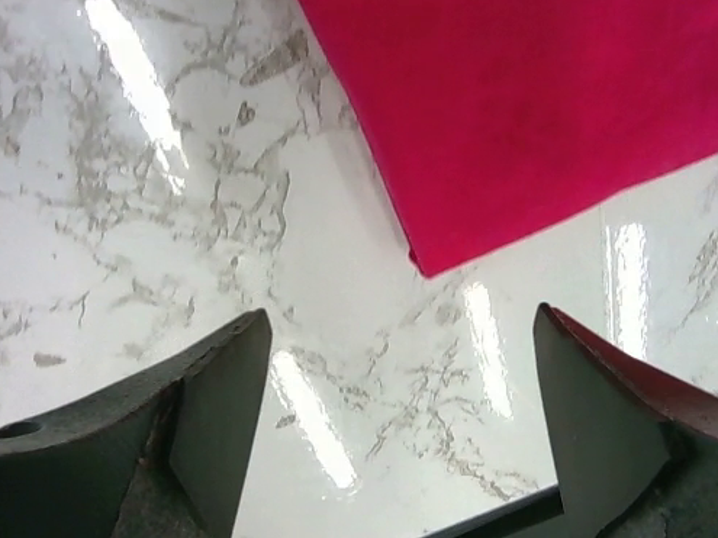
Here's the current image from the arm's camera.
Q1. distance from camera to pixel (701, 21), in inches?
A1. 7.6 inches

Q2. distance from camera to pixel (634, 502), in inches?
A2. 3.2 inches

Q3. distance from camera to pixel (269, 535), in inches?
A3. 12.8 inches

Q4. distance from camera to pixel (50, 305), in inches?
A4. 8.7 inches

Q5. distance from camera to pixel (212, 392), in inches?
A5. 4.2 inches

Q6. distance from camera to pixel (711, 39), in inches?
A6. 7.8 inches

